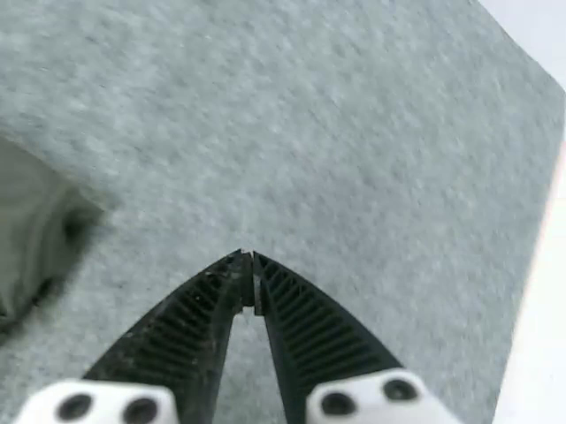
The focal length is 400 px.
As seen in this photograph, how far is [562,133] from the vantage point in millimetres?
410

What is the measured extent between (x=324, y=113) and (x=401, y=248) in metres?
0.126

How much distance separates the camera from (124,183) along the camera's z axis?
0.235 metres

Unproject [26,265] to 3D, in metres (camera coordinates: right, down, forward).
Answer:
(-0.131, 0.031, 0.209)

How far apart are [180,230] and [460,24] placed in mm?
298

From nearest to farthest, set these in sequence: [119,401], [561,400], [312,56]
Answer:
1. [119,401]
2. [312,56]
3. [561,400]

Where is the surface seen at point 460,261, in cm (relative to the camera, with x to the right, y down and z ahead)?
(15.9, 4.8, 35.2)

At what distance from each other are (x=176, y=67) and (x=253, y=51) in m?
0.054

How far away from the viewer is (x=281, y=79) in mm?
279

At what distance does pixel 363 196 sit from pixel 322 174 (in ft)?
0.133

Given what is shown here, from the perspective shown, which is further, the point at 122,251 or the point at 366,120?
the point at 366,120

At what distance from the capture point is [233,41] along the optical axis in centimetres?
26.4

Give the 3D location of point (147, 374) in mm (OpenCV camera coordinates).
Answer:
(-26, 34, 82)

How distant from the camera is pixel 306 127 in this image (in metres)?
0.288

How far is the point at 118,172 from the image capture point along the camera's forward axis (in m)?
0.234

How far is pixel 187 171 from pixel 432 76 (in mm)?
221

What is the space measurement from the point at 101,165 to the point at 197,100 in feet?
0.232

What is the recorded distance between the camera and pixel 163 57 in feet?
0.803

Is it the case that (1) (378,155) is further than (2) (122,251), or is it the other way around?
(1) (378,155)

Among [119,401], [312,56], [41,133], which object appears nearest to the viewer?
[119,401]

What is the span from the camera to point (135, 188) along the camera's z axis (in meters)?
0.238

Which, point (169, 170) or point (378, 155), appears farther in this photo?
point (378, 155)

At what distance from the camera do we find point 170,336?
3.67 inches
